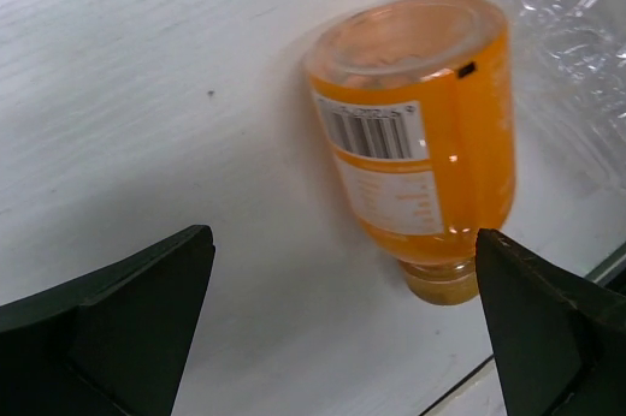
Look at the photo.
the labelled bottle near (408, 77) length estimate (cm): 11
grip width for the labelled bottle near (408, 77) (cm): 6
